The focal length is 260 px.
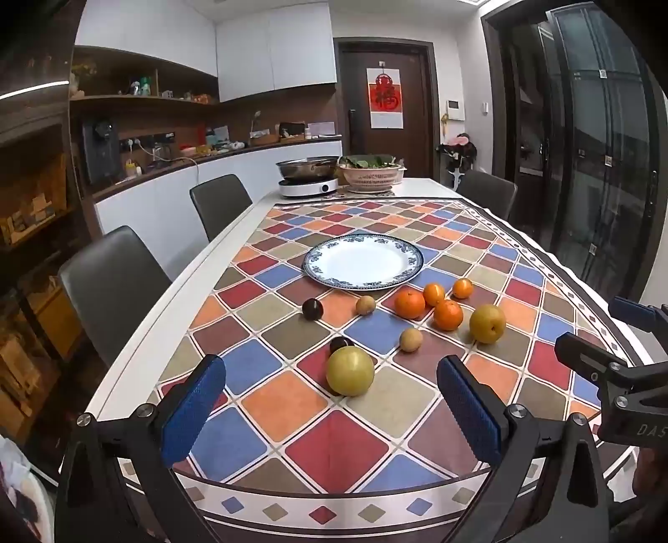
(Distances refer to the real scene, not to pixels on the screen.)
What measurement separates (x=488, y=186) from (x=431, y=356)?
0.886 meters

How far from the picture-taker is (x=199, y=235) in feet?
4.485

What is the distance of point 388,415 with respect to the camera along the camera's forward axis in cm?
21.8

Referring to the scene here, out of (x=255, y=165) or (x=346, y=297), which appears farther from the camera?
(x=255, y=165)

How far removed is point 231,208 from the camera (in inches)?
40.84

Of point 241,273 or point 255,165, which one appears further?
point 255,165

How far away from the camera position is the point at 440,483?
15.0 centimetres

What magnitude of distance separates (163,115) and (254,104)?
0.896 meters

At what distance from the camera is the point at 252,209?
3.006 feet

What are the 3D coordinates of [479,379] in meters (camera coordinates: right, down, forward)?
(0.163, 0.104, 0.234)

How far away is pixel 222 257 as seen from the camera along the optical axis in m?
0.560

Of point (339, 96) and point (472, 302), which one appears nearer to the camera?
point (472, 302)

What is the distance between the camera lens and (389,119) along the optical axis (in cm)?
213.7

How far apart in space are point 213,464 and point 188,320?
246 millimetres

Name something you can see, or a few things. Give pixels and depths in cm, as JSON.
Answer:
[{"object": "big green pear", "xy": [349, 371], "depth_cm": 22.6}, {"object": "patterned tablecloth", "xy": [317, 442], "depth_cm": 19.9}]

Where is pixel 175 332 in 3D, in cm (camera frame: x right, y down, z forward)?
(-24.1, 7.5, 34.0)

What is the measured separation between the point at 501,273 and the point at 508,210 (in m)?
0.483

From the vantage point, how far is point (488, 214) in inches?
28.11
